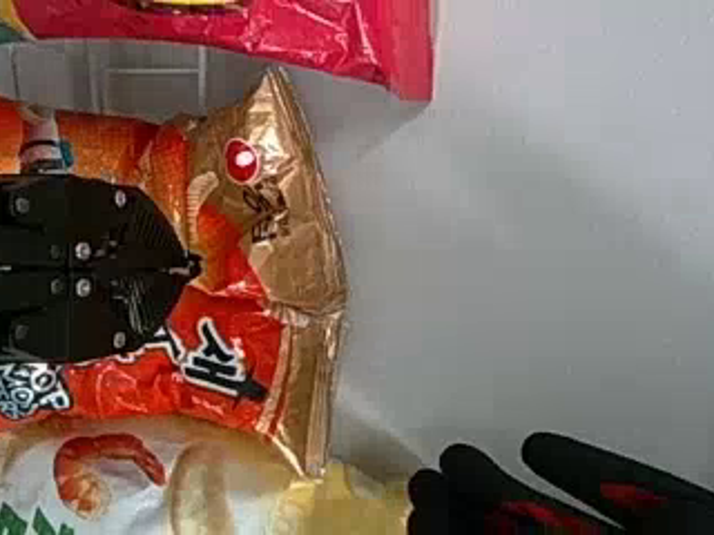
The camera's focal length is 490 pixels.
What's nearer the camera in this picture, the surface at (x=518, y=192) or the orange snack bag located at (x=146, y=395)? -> The surface at (x=518, y=192) is in front.
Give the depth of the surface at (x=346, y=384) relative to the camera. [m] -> Estimated at 0.232 metres.
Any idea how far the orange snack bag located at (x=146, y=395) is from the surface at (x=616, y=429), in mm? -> Around 188 millimetres, point to point.
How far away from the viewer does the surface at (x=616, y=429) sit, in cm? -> 18.2 centimetres, roughly.
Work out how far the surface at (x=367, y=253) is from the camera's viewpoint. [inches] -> About 8.3 inches from the camera.
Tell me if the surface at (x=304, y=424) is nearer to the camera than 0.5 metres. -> yes
